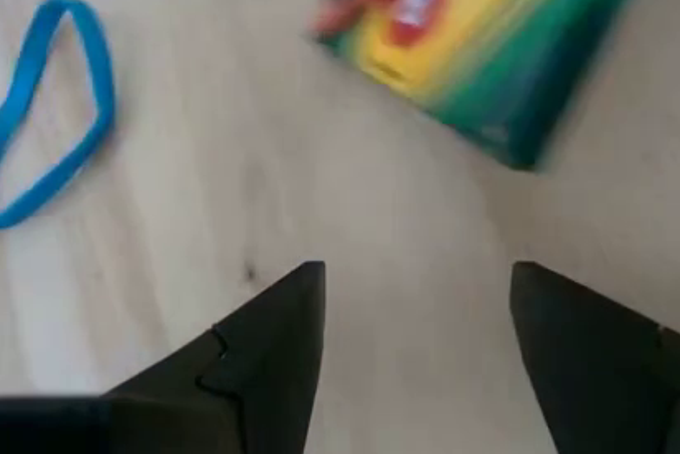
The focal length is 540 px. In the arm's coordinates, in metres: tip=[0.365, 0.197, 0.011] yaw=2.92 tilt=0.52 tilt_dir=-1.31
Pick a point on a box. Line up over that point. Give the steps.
Box: pixel (500, 15)
Spot straight below the gripper: (441, 278)
Error right in the image: about 0.016 m
Error up in the image: about 0.050 m
Image right, in the arm's axes = (cos(yaw), sin(yaw)) = (cos(2.92), sin(2.92)) = (-0.976, 0.220)
Image up, in the arm's axes = (-sin(yaw), cos(yaw)) = (-0.220, -0.976)
Move = error right * image right + error up * image up = 0.016 * (-0.976, 0.220) + 0.050 * (-0.220, -0.976) = (-0.027, -0.045) m
New position = tip + move = (0.365, 0.197) + (-0.027, -0.045) = (0.338, 0.152) m
Length of the move = sqrt((-0.027)^2 + (-0.045)^2) = 0.052 m
Lined up already (within 0.02 m)? 0.052 >= 0.02, so no
